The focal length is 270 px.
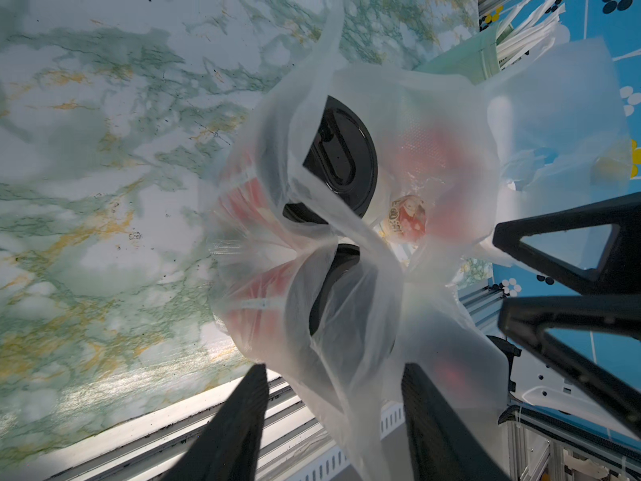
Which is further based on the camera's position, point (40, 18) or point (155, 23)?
point (155, 23)

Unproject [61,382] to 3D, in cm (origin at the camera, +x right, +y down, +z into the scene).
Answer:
(-21.4, 10.9, 23.7)

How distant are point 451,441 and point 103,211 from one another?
0.977 feet

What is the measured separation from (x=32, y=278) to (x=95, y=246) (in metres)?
0.04

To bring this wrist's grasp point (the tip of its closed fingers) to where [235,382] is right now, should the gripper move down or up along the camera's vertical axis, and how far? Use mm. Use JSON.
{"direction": "down", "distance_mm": 105}

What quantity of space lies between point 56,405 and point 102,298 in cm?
8.3

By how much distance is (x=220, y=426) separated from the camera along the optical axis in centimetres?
7.0

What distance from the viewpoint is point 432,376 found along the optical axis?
156 millimetres

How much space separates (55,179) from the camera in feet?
0.75

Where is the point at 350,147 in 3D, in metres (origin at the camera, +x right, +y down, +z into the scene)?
(0.020, -0.057, 0.171)

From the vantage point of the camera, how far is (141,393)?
26.8cm

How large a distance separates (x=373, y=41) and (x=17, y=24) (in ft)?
1.42

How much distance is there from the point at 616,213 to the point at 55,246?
0.40m

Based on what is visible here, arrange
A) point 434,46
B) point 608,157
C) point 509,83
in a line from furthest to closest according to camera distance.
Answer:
point 434,46 > point 509,83 > point 608,157

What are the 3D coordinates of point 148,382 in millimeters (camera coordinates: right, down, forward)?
(-164, 127, 272)

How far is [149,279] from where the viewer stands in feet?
0.88

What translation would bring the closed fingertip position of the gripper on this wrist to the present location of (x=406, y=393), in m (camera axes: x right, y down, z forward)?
(0.026, 0.003, -0.004)

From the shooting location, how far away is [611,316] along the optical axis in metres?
0.09

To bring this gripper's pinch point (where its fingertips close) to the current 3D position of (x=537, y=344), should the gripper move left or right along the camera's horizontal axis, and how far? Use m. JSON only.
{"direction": "right", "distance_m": 0.088}

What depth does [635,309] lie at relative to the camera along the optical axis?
8.9cm

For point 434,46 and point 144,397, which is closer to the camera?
point 144,397

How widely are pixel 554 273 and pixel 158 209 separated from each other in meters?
0.33

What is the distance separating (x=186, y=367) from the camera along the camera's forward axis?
290 mm

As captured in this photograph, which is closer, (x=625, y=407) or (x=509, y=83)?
(x=625, y=407)

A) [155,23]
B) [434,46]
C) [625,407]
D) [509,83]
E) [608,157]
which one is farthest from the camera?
[434,46]

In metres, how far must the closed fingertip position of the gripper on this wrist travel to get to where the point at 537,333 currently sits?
0.09

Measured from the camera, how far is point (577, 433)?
2.016 feet
